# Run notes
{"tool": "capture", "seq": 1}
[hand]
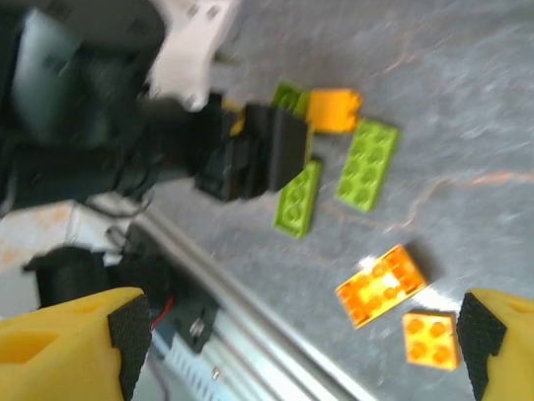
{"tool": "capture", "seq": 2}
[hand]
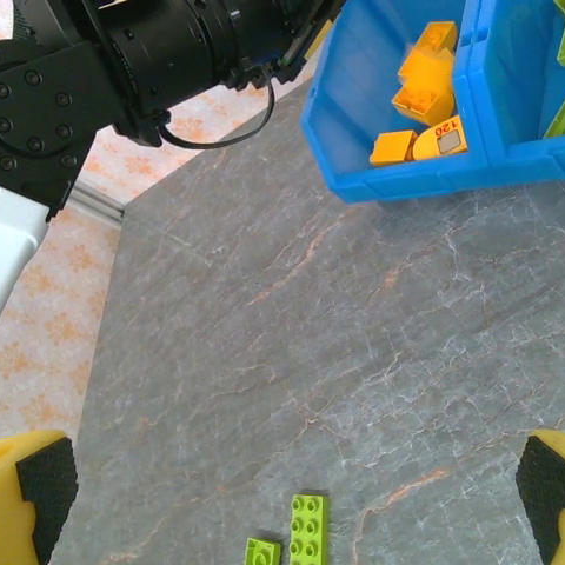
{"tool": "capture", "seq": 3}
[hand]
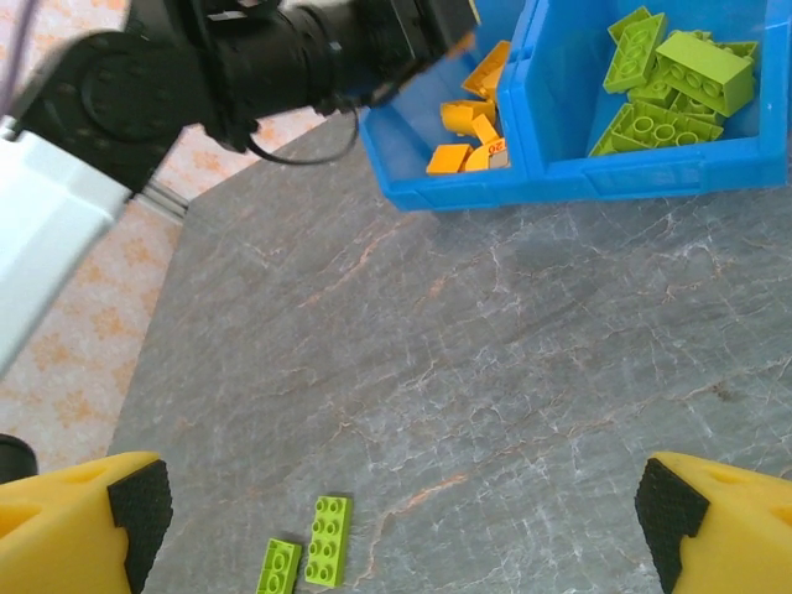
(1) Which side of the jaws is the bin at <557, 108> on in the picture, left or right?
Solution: right
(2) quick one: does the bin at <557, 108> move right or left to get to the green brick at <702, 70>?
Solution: right
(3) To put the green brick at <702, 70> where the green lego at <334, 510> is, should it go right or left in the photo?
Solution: left
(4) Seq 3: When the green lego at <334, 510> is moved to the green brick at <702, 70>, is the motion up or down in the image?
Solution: up
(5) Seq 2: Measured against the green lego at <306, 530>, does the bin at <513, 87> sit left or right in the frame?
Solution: right
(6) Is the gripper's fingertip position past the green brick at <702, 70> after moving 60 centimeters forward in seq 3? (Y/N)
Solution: Y
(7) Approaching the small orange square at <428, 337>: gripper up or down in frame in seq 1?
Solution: down
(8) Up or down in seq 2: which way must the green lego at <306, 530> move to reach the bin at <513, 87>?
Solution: up
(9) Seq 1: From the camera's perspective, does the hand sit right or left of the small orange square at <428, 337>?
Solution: left
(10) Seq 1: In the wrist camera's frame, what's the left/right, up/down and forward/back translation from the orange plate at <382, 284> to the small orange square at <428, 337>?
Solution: right by 2.8 centimeters, down by 3.0 centimeters, back by 1.4 centimeters
